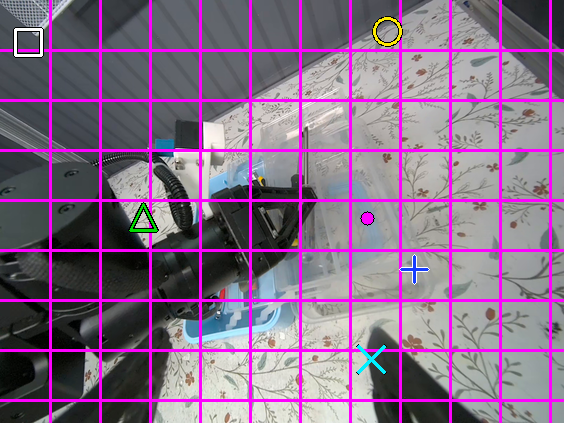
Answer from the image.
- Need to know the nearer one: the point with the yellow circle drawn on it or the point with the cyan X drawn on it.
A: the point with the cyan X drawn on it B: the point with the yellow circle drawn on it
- A
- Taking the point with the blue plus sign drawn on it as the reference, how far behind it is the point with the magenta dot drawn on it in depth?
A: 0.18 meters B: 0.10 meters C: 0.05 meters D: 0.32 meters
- C
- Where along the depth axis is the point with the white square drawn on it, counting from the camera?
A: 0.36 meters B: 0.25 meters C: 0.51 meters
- C
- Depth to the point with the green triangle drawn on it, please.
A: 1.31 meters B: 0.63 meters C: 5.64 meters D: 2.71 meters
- B
